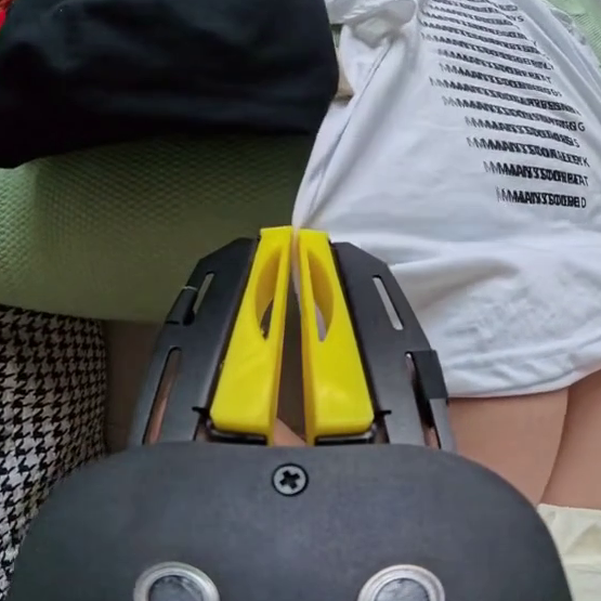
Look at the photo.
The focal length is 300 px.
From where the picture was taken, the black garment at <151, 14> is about 15.2 cm away.
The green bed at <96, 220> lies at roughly 25.6 cm from the camera.
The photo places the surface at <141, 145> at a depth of 25.0 cm.
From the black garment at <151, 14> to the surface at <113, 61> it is 5.2 cm.
